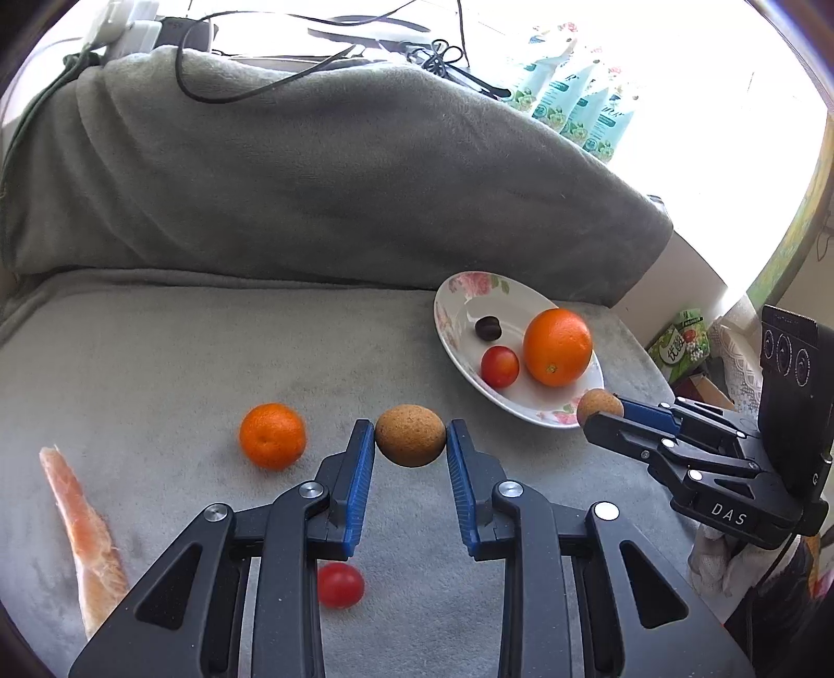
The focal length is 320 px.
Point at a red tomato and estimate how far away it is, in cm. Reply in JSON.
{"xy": [499, 363], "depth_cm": 23.7}
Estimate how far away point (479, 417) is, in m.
0.231
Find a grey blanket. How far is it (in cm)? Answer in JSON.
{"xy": [389, 175], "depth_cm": 19.9}
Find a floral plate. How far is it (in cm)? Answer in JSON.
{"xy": [470, 295], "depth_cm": 29.9}
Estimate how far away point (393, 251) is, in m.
0.268
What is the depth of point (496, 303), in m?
0.314
